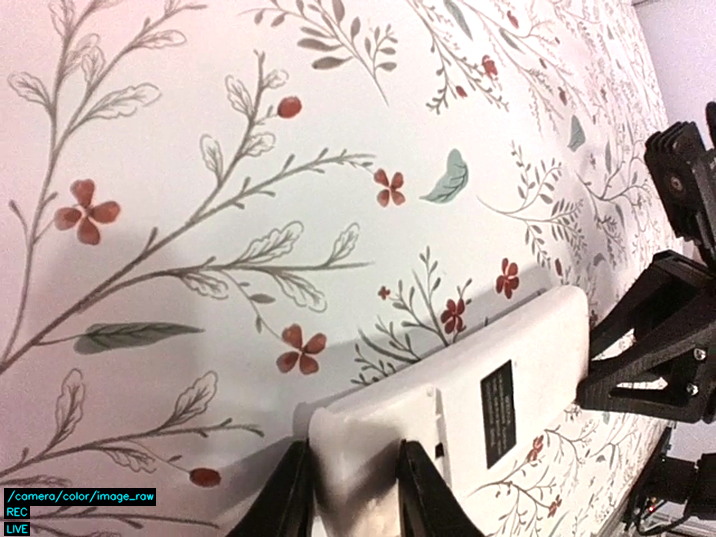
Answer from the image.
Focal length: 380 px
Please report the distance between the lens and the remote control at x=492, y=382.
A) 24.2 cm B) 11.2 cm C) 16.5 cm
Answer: B
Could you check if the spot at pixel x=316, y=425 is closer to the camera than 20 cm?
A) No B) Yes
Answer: B
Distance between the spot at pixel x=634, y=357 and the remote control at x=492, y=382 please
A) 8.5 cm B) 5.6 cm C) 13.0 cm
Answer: A
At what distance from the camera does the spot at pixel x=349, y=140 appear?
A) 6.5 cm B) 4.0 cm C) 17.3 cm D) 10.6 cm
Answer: D
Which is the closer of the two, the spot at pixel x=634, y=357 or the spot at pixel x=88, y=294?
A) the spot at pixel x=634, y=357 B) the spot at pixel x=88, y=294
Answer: B
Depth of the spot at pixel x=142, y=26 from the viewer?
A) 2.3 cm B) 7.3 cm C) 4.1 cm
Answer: B
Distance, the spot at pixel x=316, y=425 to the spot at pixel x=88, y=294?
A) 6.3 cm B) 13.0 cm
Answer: A
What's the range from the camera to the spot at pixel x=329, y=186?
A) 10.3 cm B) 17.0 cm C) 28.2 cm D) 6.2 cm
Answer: A
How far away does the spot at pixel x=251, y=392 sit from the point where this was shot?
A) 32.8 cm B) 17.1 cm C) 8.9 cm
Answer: C
